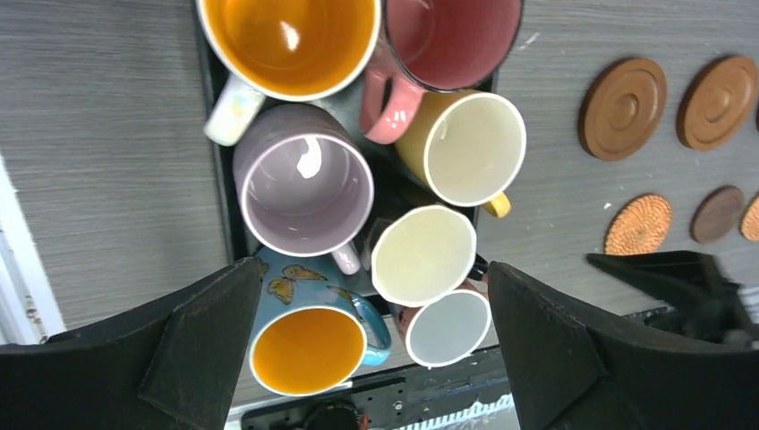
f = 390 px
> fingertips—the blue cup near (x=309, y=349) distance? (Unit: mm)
Roughly 198 mm
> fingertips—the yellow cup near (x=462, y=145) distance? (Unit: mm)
Roughly 195 mm
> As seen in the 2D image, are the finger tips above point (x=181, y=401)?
Yes
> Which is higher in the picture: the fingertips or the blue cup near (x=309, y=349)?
The fingertips
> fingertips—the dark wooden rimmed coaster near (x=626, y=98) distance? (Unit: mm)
Roughly 404 mm
